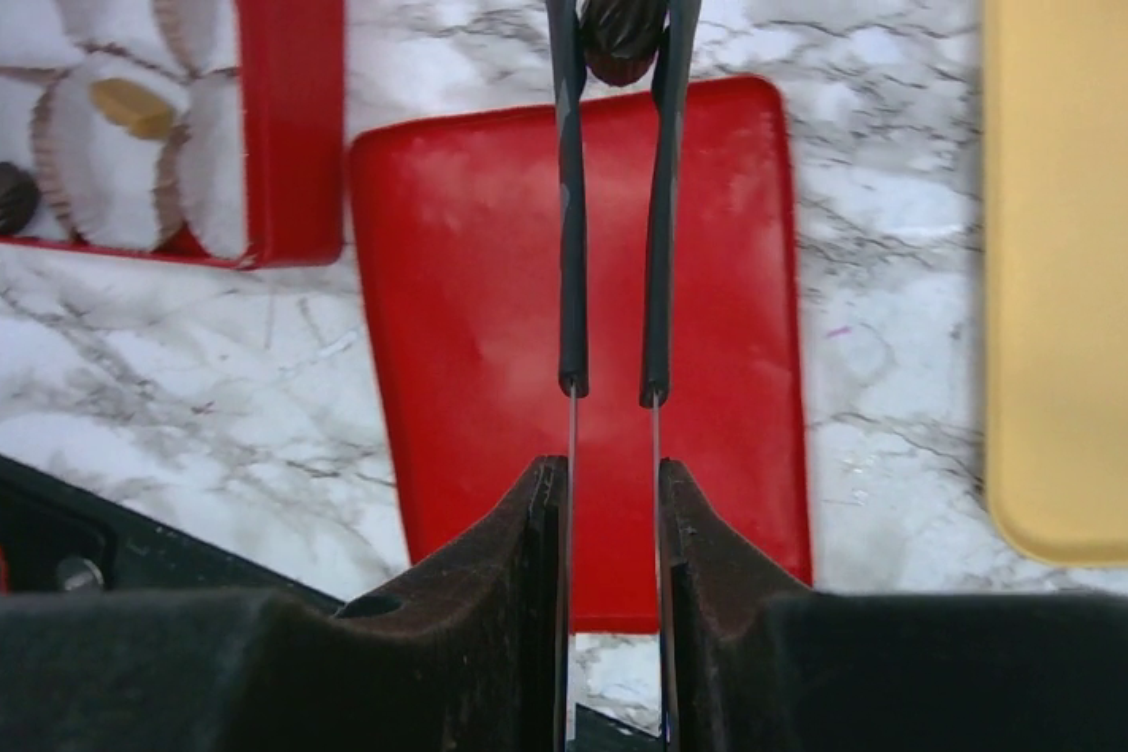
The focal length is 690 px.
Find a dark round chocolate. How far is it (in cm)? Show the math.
Pixel: (3, 191)
Endpoints: (1, 162), (1, 234)
Span in the image = 234 − 162 = 72 px
True span ≈ 3.5 cm
Distance = focal length × true span / span in the image = 690 × 3.5 / 72 = 33.5 cm
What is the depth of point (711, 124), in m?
0.293
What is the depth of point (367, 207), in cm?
32.5
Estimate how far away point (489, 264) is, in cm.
32.1
